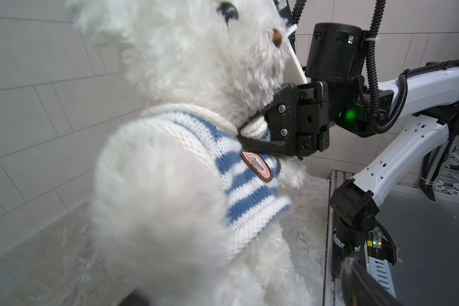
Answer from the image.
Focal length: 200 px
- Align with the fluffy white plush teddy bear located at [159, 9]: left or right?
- Left.
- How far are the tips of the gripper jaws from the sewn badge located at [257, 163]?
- About 8 centimetres.
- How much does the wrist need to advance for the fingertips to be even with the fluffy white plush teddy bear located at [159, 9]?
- About 7 centimetres.
